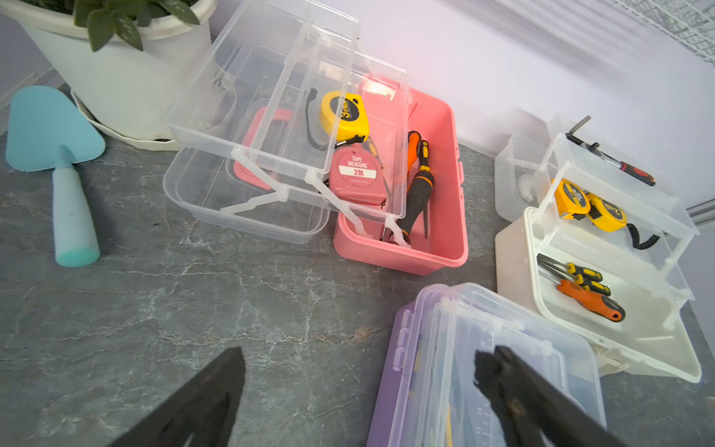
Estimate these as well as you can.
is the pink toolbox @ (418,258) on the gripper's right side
yep
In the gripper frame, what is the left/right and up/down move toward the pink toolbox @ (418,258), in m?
The gripper should go 0.063 metres right and 0.070 metres down.
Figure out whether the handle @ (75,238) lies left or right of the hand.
I'd say left.
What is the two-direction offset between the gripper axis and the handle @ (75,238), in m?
Aligning the claw with the handle @ (75,238) in the gripper's frame takes 0.248 metres left and 0.023 metres down.
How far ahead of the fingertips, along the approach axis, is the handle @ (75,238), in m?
0.125 metres from the fingertips.
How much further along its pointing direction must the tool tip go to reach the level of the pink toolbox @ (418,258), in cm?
Still 16.4 centimetres.
